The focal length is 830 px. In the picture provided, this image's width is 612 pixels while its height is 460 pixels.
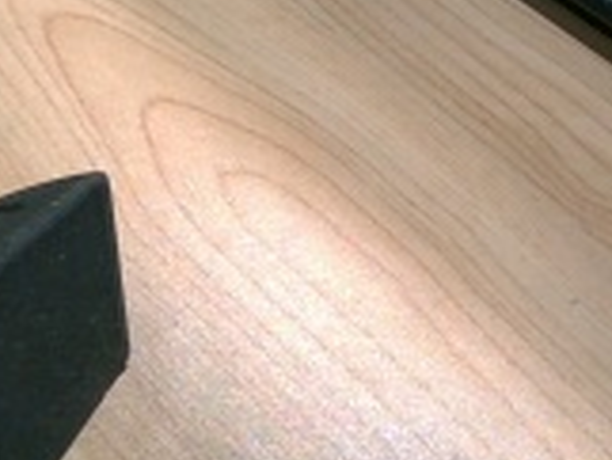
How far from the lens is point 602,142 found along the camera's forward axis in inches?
8.37

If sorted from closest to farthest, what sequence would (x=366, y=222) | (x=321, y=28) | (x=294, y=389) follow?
(x=294, y=389)
(x=366, y=222)
(x=321, y=28)

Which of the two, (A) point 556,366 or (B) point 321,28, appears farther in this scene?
(B) point 321,28

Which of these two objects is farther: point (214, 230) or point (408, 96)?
point (408, 96)

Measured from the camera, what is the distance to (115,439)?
0.154m

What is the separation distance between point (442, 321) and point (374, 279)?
0.057 feet

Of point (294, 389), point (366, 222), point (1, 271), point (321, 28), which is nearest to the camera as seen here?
point (1, 271)

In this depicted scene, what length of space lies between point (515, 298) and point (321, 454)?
2.19 inches

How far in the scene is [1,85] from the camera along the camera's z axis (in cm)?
20.0

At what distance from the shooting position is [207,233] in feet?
0.598

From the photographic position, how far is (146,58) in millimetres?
211

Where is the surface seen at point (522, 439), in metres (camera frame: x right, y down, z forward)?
(0.043, 0.041, 0.162)

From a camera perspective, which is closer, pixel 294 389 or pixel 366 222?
pixel 294 389

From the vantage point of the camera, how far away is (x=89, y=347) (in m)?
0.088

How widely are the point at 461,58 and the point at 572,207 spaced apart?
0.055 m

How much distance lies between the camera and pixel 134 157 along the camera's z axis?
192 mm

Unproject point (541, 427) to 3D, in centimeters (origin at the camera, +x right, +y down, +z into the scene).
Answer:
(4.7, 3.9, 16.4)

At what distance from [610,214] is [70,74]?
13.5 cm

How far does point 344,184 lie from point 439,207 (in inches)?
0.91

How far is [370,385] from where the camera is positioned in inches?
6.53

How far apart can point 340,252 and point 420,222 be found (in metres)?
0.021

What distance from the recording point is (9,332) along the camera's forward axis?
7.4 centimetres

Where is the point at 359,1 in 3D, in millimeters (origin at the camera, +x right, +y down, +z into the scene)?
(16, -66, 235)
